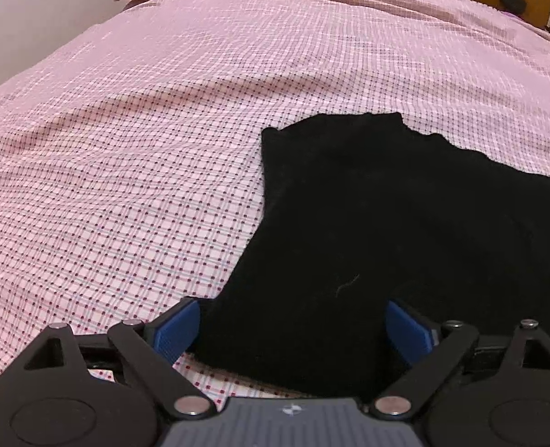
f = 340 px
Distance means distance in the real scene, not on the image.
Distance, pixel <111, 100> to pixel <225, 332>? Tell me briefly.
Looks like 10.8 inches.

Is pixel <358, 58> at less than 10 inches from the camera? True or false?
False

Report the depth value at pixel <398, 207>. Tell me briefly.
Maybe 8.8 inches.

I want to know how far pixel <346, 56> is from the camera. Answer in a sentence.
It's 16.5 inches away.

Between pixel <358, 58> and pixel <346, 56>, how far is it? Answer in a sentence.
The distance is about 0.7 inches.

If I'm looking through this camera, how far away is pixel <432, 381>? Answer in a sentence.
The depth is 2.6 inches.

